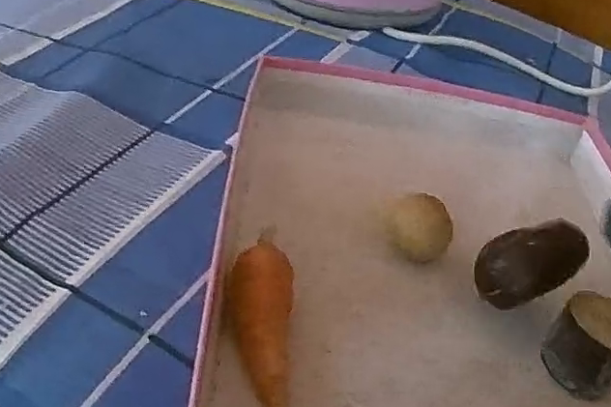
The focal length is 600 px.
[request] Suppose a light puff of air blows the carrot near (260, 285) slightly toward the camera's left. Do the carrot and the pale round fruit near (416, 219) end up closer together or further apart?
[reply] further apart
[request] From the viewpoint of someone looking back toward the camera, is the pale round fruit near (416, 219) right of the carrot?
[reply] no
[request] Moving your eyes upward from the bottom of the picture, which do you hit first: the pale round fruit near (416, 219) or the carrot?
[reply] the carrot
